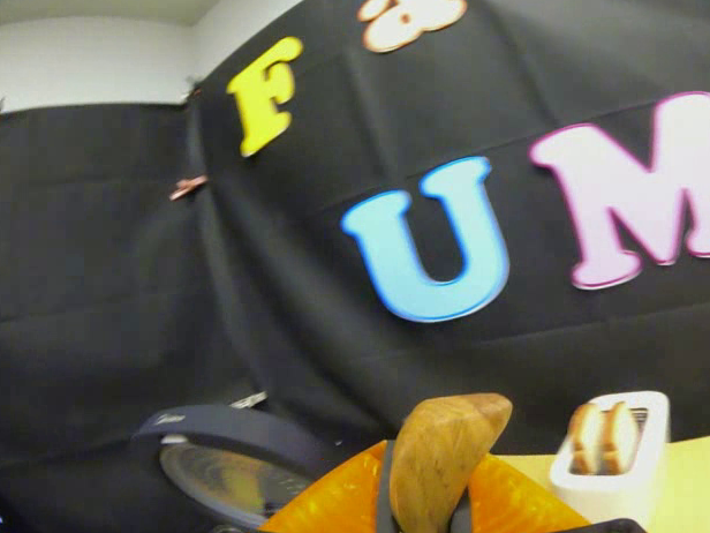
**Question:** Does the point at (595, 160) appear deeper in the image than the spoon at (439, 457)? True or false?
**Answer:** true

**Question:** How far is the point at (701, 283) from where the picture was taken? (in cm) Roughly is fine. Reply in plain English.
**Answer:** The camera's distance to the point at (701, 283) comes out to 40cm.

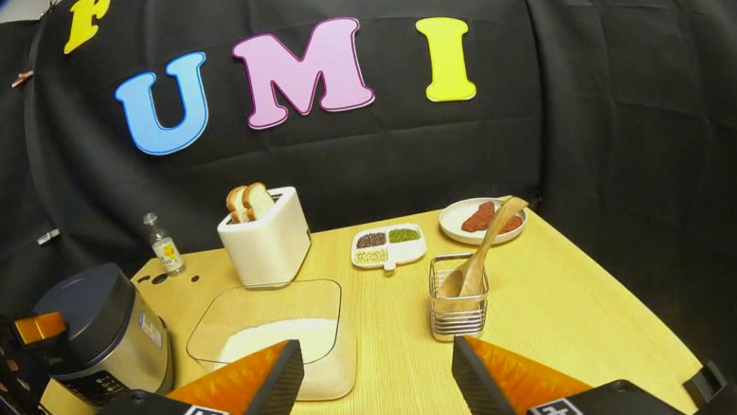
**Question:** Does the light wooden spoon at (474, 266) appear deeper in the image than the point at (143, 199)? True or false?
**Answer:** false

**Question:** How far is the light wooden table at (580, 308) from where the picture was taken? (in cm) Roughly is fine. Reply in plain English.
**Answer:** The camera's distance to the light wooden table at (580, 308) comes out to 36cm.

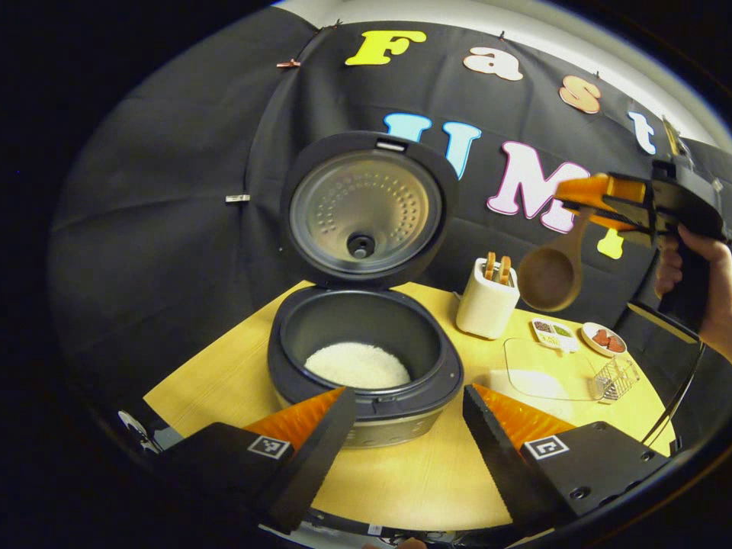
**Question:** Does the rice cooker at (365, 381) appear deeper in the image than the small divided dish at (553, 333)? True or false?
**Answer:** false

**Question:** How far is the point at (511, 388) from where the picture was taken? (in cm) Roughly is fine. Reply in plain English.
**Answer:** The camera's distance to the point at (511, 388) comes out to 34cm.

